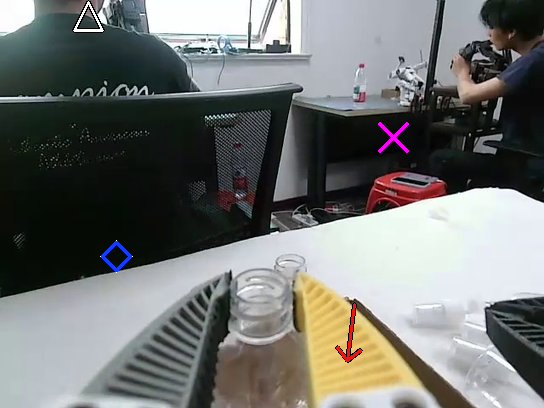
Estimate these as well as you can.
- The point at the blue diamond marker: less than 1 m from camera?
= yep
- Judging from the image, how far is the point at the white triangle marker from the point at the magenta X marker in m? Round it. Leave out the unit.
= 2.12
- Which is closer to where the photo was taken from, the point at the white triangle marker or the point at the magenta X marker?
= point at the white triangle marker
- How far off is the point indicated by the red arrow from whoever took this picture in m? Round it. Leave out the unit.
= 0.09
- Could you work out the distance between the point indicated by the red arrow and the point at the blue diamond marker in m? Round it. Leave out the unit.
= 0.65
